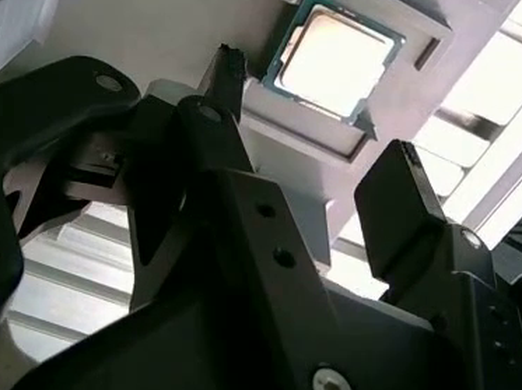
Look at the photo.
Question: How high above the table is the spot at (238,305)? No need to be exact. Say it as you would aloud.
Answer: Fourteen centimetres.

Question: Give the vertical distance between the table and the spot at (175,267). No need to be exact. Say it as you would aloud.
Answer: Twelve centimetres.

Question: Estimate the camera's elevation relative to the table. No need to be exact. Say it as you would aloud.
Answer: Nineteen centimetres.

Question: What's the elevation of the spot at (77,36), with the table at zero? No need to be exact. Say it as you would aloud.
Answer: Zero centimetres.

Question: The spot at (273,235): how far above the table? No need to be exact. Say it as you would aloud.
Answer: Thirteen centimetres.

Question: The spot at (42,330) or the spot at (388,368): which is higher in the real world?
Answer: The spot at (388,368).

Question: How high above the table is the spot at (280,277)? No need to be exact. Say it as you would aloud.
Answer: Fourteen centimetres.

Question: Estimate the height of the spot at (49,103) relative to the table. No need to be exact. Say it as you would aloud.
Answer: Eleven centimetres.

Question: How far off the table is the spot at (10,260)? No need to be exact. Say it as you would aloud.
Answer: Fourteen centimetres.

